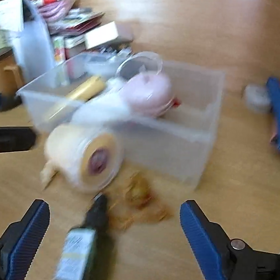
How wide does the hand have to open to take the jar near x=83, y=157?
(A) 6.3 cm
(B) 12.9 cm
A
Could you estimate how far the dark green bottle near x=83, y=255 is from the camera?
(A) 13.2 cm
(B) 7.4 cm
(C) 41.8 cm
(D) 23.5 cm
A
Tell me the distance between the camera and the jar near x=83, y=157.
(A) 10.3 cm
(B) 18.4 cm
B
